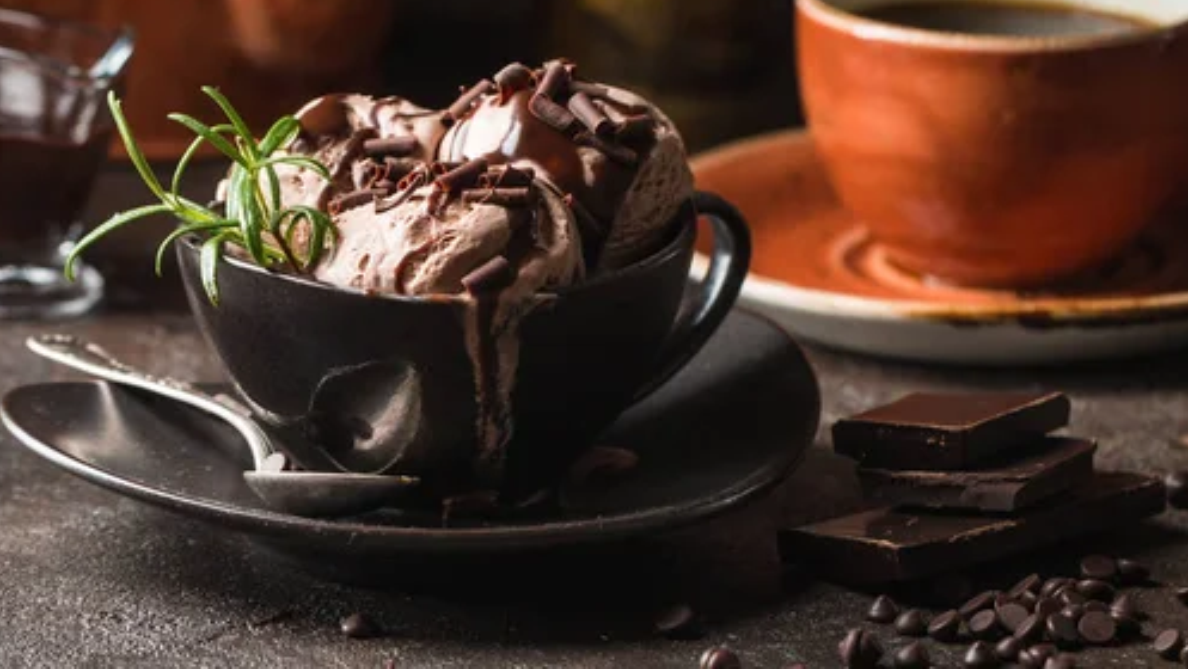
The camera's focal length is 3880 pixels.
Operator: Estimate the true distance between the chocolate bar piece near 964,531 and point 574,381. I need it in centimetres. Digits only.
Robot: 7.9
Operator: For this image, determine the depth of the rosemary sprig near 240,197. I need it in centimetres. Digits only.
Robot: 71.8
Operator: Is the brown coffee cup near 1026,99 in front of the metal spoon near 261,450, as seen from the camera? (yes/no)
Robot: no
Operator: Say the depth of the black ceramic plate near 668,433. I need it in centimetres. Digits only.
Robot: 76.7
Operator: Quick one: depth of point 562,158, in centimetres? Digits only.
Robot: 72.8
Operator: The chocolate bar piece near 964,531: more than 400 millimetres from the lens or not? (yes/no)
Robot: yes
